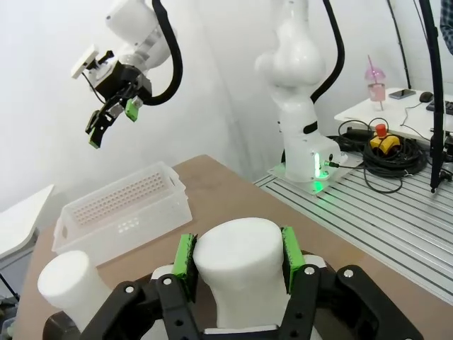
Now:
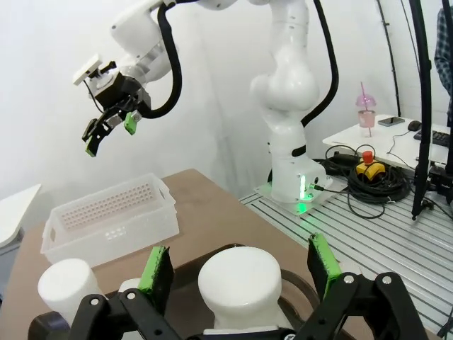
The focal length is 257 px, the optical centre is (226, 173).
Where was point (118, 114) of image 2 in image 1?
[119, 102]
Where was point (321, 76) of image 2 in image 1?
[328, 53]
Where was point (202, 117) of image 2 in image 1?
[210, 103]
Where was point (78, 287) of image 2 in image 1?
[76, 281]
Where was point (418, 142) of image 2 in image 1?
[431, 112]
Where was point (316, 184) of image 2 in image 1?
[331, 161]
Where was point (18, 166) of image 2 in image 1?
[29, 169]
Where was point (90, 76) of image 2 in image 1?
[88, 68]
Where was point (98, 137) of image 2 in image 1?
[102, 128]
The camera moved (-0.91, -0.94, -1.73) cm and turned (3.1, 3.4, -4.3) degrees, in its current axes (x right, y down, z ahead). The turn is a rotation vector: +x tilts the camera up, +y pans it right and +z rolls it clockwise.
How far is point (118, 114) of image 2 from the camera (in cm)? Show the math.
Same point in image 1: (119, 102)
Lens distortion: too large to triangulate
Depth ≈ 43.3 cm
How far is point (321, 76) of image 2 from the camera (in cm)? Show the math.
Same point in image 1: (328, 53)
Lens distortion: too large to triangulate
Depth ≈ 170.1 cm
